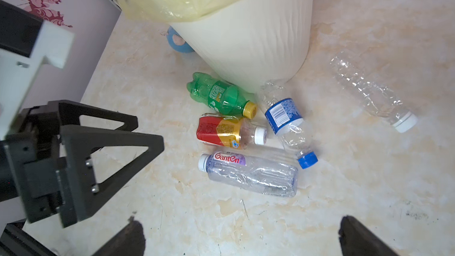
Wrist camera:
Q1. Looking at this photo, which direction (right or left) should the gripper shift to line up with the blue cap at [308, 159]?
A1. right

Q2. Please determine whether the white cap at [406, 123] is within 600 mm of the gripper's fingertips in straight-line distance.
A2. yes

